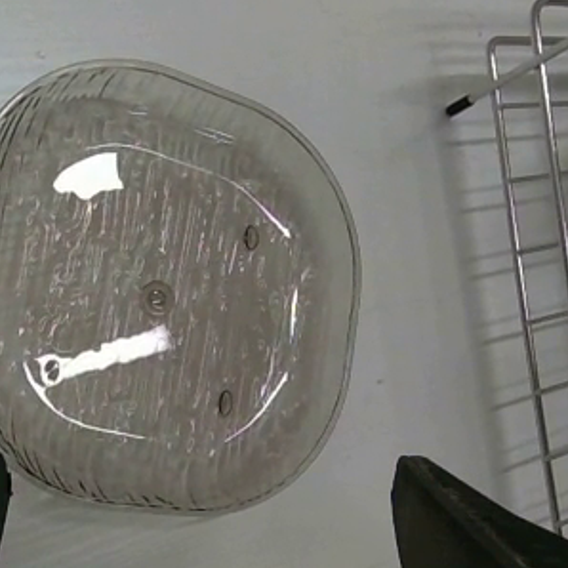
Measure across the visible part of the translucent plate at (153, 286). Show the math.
True size ≈ 14.8 cm
Edges: (124, 505), (180, 74)
Size in pixels = √((180 - 124)² + (505 - 74)²) = 435 px
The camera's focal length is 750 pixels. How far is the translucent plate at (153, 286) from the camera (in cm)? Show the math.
Distance from the camera = focal length · true size / size in pixels = 750 · 14.8 / 435 = 25.5 cm
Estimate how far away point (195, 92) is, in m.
0.261
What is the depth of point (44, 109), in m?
0.241
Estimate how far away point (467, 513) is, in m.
0.108
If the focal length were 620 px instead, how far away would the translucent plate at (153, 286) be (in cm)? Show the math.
Distance from the camera = focal length · true size / size in pixels = 620 · 14.8 / 435 = 21.1 cm
